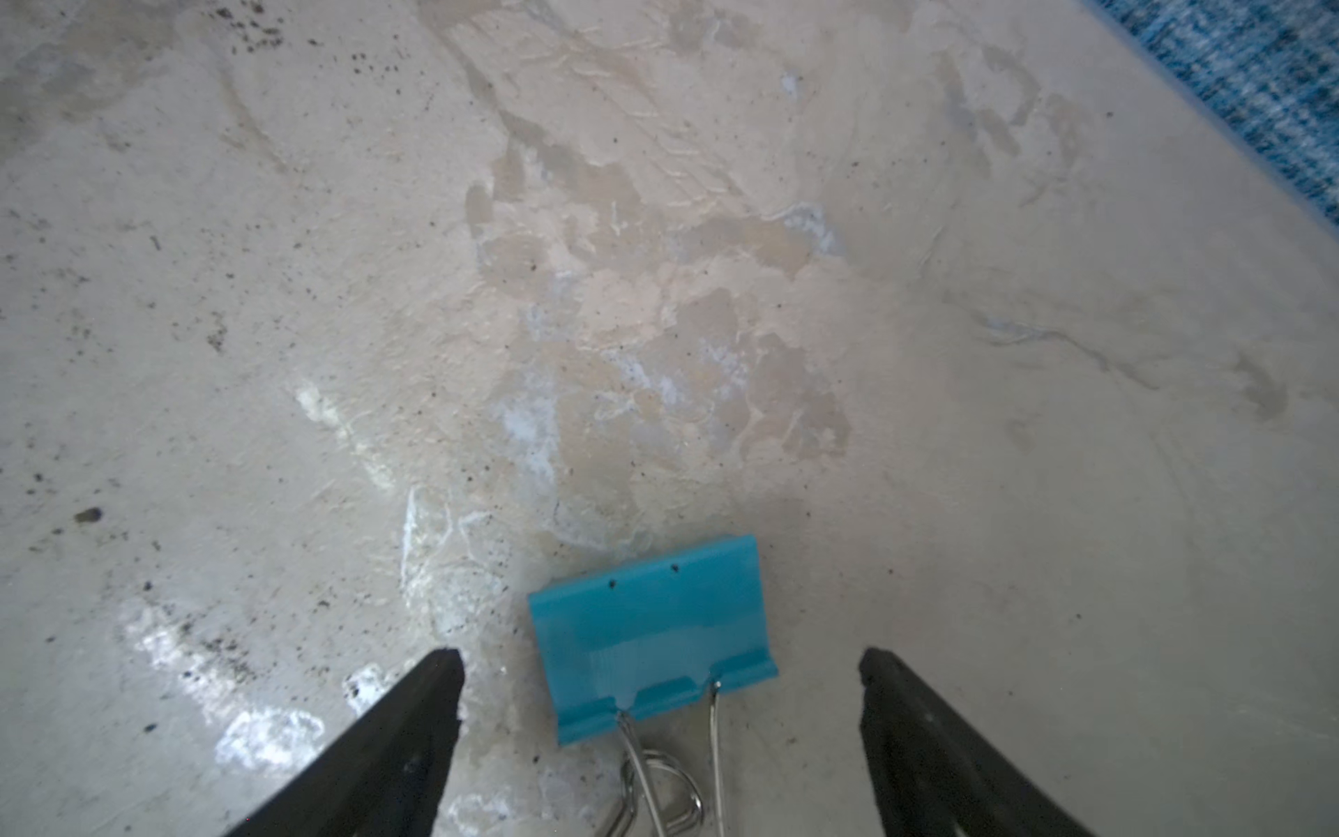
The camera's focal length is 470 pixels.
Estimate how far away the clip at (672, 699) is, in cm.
10.5
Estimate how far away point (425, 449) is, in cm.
12.4
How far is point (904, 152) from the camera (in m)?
0.156
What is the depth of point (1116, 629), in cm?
13.9
